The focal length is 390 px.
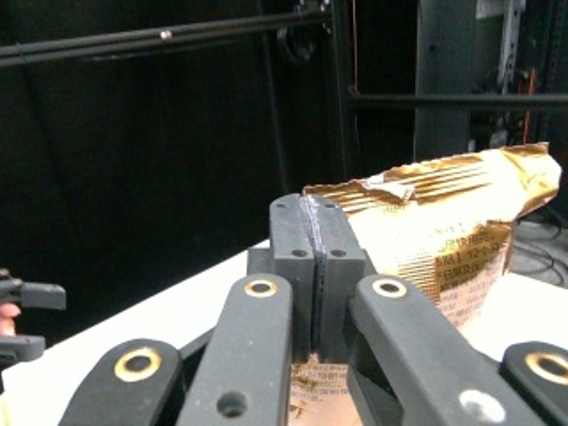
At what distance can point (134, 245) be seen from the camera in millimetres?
1133

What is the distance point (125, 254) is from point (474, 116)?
151.2 centimetres

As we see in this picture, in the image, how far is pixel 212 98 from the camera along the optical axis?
1.178 metres

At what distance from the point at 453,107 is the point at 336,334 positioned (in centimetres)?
121.5

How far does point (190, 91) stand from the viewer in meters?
1.131

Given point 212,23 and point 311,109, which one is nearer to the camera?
point 212,23

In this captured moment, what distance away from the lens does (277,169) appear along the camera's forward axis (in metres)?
1.401

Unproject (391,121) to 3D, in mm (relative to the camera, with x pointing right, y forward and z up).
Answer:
(411, 1494, 351)

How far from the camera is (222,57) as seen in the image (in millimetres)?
1171

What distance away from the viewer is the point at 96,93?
0.981m

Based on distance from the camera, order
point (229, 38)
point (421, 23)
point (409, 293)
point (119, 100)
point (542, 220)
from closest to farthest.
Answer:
point (409, 293)
point (119, 100)
point (229, 38)
point (421, 23)
point (542, 220)

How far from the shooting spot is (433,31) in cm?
136.1

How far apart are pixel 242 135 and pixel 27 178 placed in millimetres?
631

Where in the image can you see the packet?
(442,220)

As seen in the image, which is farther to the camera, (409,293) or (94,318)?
(94,318)

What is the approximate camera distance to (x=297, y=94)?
1376 mm

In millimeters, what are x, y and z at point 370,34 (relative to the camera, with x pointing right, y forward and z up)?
(308, 1391, 640)

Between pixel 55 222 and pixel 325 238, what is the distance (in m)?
1.091
